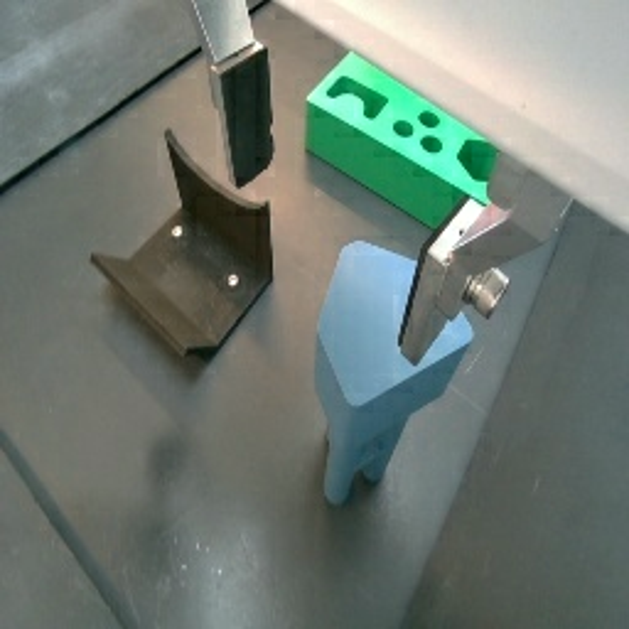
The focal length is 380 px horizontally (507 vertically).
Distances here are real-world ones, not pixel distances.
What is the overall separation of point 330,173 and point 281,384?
20.6 centimetres

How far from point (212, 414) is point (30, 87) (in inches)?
14.32

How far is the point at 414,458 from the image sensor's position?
0.965 ft

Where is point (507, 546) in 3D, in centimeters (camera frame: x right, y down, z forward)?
(12.1, 10.5, 22.9)

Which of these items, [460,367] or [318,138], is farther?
[318,138]

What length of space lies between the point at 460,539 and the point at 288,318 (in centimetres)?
18.8

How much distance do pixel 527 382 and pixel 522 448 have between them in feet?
0.166

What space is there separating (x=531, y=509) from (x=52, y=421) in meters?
0.347

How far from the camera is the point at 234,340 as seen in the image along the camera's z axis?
1.106 feet

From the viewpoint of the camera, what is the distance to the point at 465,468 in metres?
0.291

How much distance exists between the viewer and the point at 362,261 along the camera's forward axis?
183mm

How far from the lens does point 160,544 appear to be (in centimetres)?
26.5

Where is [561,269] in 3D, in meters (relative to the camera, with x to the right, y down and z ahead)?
(0.239, -0.032, 0.357)

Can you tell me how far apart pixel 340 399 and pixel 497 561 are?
0.483 ft

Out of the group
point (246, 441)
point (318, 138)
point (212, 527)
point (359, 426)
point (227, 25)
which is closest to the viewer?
point (227, 25)

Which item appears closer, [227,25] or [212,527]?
[227,25]

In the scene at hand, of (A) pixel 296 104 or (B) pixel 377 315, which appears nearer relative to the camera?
(B) pixel 377 315

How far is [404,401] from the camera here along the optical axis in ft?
0.566

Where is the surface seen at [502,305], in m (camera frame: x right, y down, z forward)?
(0.183, -0.006, 0.358)

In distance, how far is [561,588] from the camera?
19.8cm

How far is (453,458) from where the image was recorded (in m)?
0.295

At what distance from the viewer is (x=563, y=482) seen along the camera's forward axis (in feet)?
0.758

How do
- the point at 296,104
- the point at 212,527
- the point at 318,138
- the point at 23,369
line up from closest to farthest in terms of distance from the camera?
the point at 212,527, the point at 23,369, the point at 318,138, the point at 296,104
